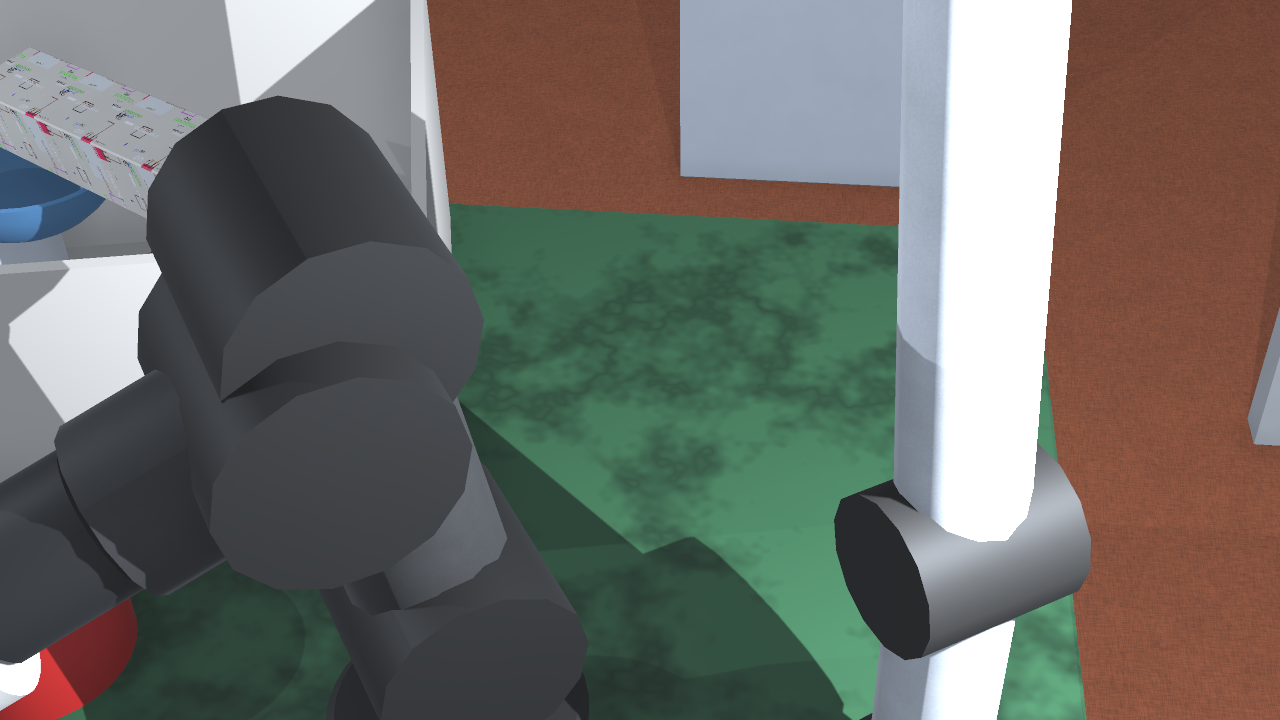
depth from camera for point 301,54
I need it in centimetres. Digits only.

95.1

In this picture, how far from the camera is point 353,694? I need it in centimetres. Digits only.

71.6

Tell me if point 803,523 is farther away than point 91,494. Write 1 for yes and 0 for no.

1

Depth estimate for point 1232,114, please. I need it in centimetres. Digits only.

262.0

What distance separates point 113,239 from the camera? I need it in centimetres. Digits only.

101.8

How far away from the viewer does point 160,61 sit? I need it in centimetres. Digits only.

94.5

